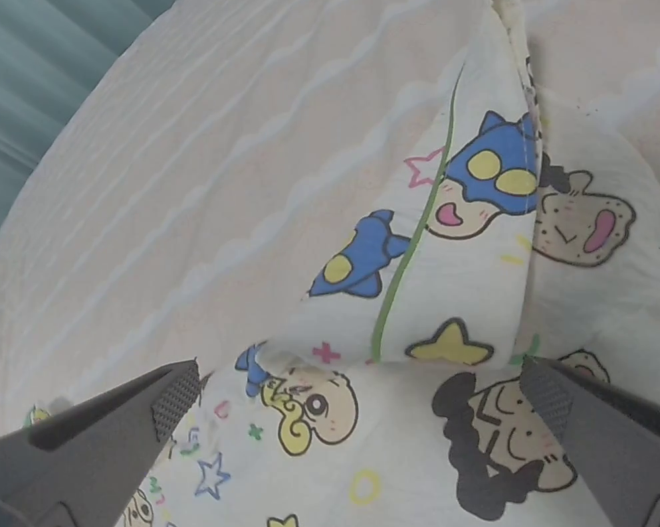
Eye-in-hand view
Input: Which is closer to where the photo was taken from, the surface at (310, 19) or the surface at (359, 85)?
Output: the surface at (359, 85)
Input: What depth would a depth sensor at the camera report for the surface at (278, 81)?
Output: 242 mm
Input: distance from camera to the surface at (420, 148)?
Output: 141 mm
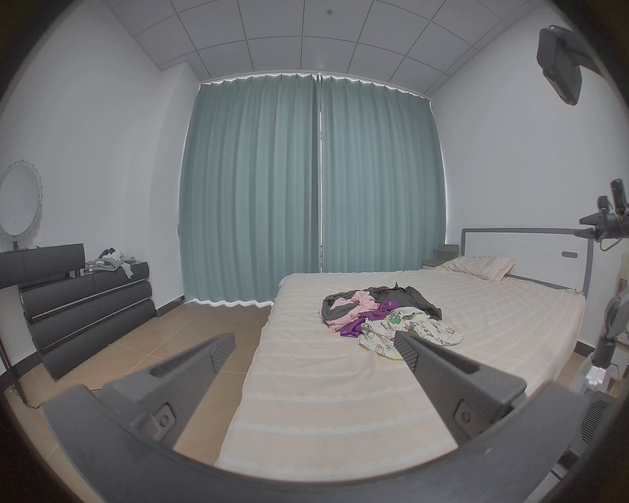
Input: Which is closer to where the photo was taken from, the surface at (227, 172) or the surface at (286, 290)?
Output: the surface at (286, 290)
Input: What depth would a depth sensor at the camera report for the surface at (432, 296)?
Output: 842 mm
Input: distance from camera to the surface at (291, 210)?
Output: 1722 mm
